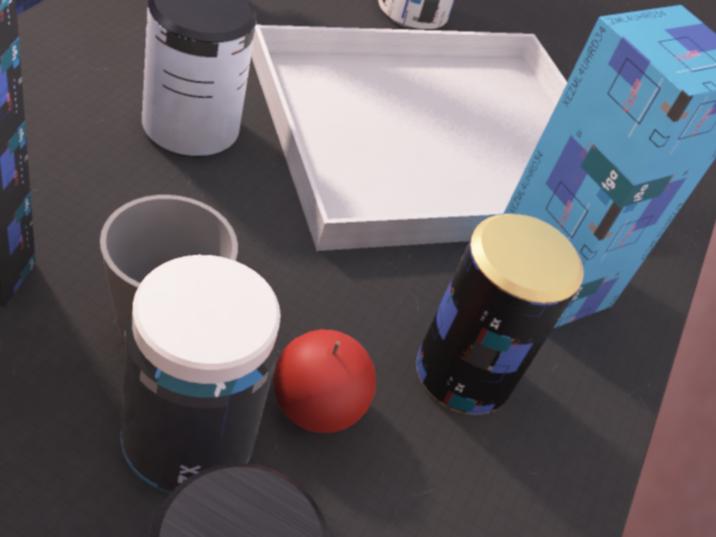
depth from camera for the jar at (196, 368)
Answer in a sentence. Answer: The camera sees the jar at (196, 368) at a depth of 15 in.
I want to know how far the tray at (404, 127) is from the camera. Answer in a sentence. Answer: The z-distance from the camera to the tray at (404, 127) is 29 in.
If you stretched a string from the can at (196, 74) straight to the tray at (404, 127), how long would it be? Answer in a sentence. Answer: The vector from the can at (196, 74) to the tray at (404, 127) has a length of 8 in.
distance from camera to the box at (633, 141)? Answer in a sentence. Answer: The distance between the lens and the box at (633, 141) is 19 in.
I'd like to know the distance between the box at (633, 141) and the jar at (196, 368). Answer in a sentence. Answer: The estimated distance from the jar at (196, 368) to the box at (633, 141) is 11 in.
What depth does the camera see the can at (196, 74) at? Answer in a sentence. Answer: The z-distance from the camera to the can at (196, 74) is 23 in.
Give the depth of the surface at (370, 204) relative to the camera. Answer in a sentence. Answer: The camera is separated from the surface at (370, 204) by 26 in.
How much distance separates the camera from the surface at (221, 70)? Answer in a sentence. Answer: From where the picture was taken, the surface at (221, 70) is about 23 in away.
